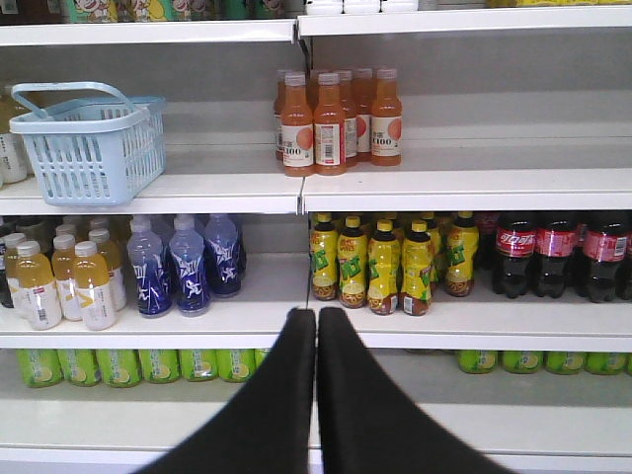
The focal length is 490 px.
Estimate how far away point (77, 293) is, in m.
0.98
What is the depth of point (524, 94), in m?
1.13
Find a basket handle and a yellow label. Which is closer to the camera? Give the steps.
Basket handle: at (125, 101), depth ≈ 83.0 cm
Yellow label: at (461, 239), depth ≈ 104.2 cm
Compare the depths: 83.0 < 104.2
Answer: basket handle
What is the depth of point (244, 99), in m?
1.17
